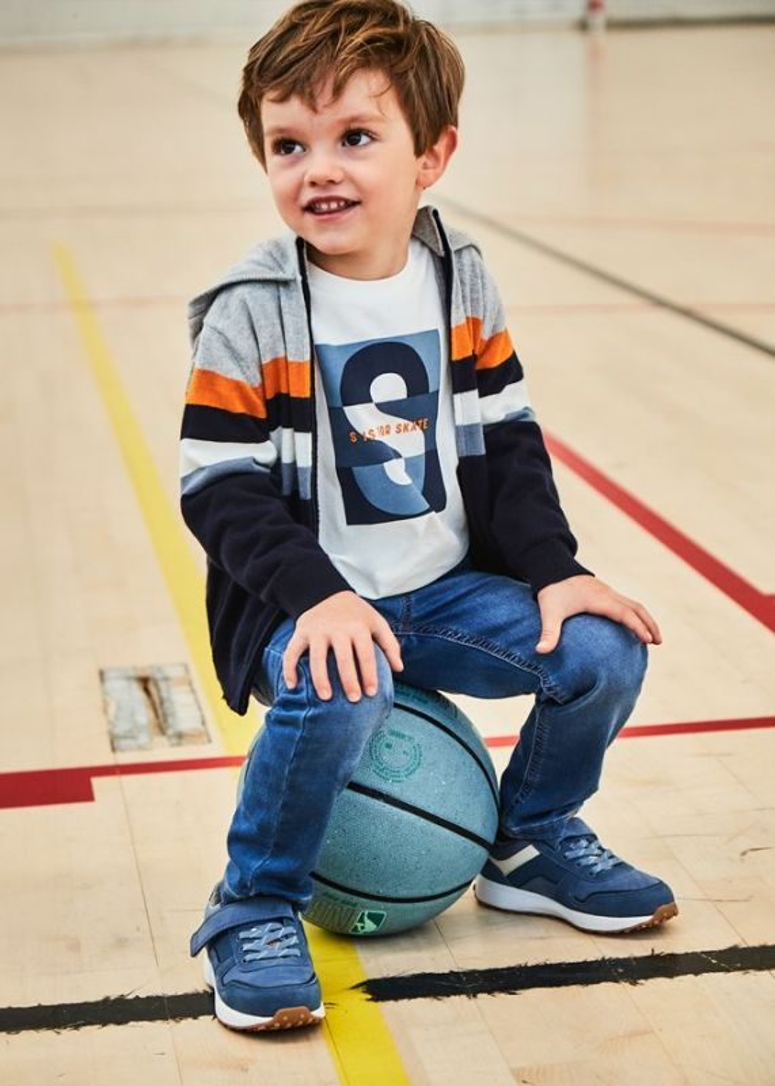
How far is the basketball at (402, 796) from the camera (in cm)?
267.0
